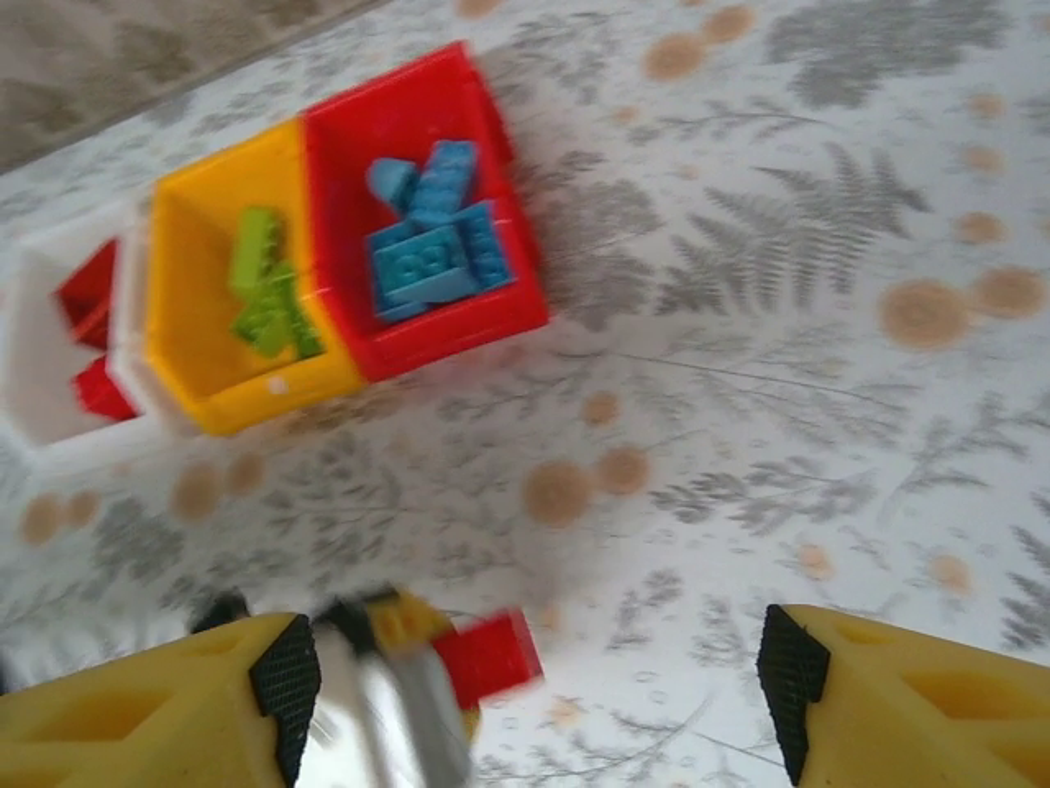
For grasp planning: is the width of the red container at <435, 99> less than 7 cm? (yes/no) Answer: no
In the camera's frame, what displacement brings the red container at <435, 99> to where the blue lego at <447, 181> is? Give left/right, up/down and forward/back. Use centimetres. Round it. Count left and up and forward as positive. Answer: -1, -5, 1
